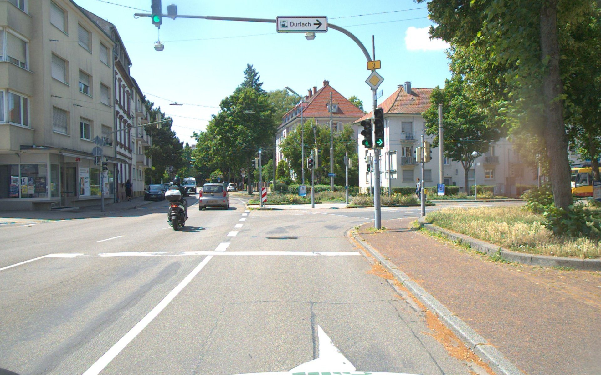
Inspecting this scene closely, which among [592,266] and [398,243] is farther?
[398,243]

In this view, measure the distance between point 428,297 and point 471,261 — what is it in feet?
8.80

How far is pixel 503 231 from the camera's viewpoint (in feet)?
37.5

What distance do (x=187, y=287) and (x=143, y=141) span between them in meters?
60.3

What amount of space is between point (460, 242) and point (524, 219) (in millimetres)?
3216

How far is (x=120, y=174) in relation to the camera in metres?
44.3

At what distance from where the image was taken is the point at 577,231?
9403mm

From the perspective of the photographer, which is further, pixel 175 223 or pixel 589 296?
pixel 175 223

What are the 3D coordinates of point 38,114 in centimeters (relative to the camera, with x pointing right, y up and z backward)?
(-1469, 368, -2783)

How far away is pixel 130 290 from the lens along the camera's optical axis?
7060 mm

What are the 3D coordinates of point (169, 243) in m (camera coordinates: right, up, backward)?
(-3.32, -1.39, -12.40)

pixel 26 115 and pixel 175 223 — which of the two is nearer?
pixel 175 223

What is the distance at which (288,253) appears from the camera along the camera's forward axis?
10.5 metres

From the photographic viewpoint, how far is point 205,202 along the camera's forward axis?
27.6 metres

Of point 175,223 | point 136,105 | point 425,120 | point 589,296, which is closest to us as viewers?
point 589,296

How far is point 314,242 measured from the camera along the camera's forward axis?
12.5 m

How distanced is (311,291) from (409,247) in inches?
163

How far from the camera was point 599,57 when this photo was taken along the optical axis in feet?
48.3

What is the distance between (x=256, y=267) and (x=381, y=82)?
7.97 meters

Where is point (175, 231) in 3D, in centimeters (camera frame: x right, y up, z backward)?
(-398, -138, -1548)

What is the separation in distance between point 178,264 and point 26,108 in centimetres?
2328

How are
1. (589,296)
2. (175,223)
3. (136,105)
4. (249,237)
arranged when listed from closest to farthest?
1. (589,296)
2. (249,237)
3. (175,223)
4. (136,105)

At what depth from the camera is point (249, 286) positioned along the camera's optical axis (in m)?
7.37
